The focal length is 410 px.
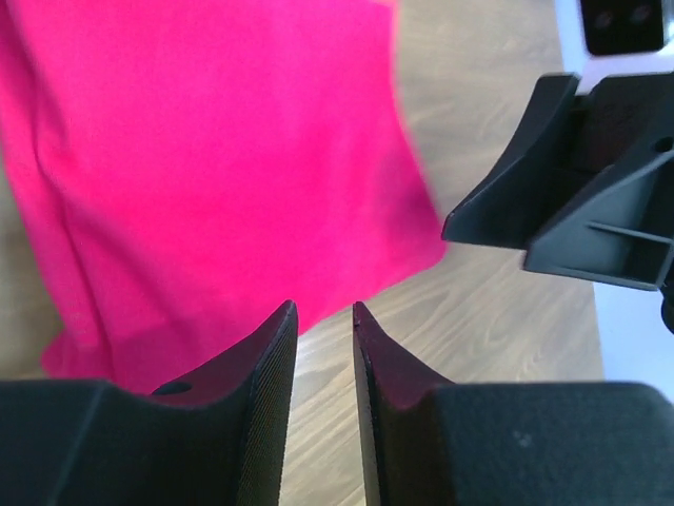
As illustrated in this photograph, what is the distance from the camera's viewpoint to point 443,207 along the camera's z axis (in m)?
0.369

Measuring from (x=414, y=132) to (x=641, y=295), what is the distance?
564mm

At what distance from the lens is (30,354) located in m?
0.158

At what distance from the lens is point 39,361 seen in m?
0.160

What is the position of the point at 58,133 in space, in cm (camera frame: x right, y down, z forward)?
(-11.1, -4.9, 16.1)

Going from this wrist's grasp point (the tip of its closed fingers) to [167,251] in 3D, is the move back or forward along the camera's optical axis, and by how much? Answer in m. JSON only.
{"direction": "forward", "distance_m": 0.034}

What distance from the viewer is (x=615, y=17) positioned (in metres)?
0.212

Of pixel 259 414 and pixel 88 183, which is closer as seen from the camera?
pixel 259 414

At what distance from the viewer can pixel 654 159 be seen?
0.170m

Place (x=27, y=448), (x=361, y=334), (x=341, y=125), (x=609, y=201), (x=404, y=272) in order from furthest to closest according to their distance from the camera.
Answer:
1. (x=404, y=272)
2. (x=341, y=125)
3. (x=609, y=201)
4. (x=361, y=334)
5. (x=27, y=448)

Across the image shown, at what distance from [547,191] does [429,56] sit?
19.5 cm

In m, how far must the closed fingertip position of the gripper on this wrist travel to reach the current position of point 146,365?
0.088

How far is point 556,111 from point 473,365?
0.252 m

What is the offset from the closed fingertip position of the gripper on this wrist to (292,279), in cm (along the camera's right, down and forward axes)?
(-2.1, -0.6, 9.0)

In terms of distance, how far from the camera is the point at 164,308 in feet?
0.600

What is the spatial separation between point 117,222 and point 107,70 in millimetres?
66

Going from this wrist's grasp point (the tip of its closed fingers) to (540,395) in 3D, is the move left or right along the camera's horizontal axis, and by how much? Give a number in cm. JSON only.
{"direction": "right", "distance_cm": 2.3}

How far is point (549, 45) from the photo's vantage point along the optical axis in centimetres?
58.5

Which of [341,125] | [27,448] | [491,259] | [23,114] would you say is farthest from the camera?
[491,259]

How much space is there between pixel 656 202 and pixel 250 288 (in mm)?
197

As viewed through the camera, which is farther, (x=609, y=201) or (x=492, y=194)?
(x=492, y=194)

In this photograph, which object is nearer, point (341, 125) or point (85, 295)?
point (85, 295)

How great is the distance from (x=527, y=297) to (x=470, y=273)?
0.137 meters

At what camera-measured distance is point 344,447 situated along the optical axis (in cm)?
27.3

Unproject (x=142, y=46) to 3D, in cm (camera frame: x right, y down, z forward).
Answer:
(-8.9, -9.6, 18.5)

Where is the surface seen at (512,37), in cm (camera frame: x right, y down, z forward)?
(21.0, -26.8, 49.6)

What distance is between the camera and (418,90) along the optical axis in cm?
35.0
